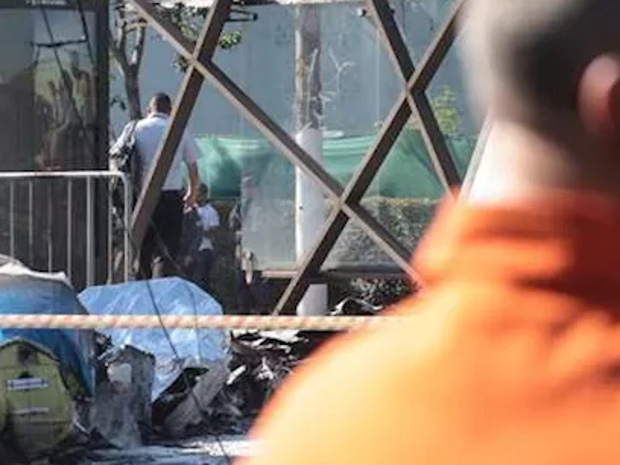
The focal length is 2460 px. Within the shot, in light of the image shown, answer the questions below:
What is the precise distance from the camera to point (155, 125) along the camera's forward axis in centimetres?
1610

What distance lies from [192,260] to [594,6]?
1488 cm

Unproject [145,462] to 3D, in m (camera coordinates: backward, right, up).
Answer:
(-11.62, -0.78, -1.09)

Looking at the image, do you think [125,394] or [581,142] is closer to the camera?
[581,142]

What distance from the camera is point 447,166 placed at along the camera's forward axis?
604 inches

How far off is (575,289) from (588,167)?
8 centimetres

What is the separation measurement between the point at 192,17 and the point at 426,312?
33.3 meters

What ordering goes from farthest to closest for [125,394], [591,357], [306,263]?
[306,263], [125,394], [591,357]

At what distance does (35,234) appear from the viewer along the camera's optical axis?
608 inches

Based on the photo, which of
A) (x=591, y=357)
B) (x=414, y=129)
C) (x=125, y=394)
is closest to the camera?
(x=591, y=357)

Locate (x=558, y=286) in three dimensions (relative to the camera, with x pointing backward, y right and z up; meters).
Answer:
(-1.53, 0.15, -0.03)

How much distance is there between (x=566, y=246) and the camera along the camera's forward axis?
1533 mm

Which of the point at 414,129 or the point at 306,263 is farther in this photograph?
the point at 414,129

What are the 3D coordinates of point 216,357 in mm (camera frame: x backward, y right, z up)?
(-12668, -481, -646)

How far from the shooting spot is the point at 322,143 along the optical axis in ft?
66.7

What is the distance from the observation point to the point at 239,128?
4681 cm

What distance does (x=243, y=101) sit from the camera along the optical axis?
1577 cm

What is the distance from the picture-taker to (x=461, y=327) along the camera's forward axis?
5.09 feet

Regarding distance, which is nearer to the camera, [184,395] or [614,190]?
[614,190]

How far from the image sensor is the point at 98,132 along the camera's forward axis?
1657 cm

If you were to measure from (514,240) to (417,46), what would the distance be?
15.5m

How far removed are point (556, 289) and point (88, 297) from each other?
439 inches

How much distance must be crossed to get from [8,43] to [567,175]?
585 inches
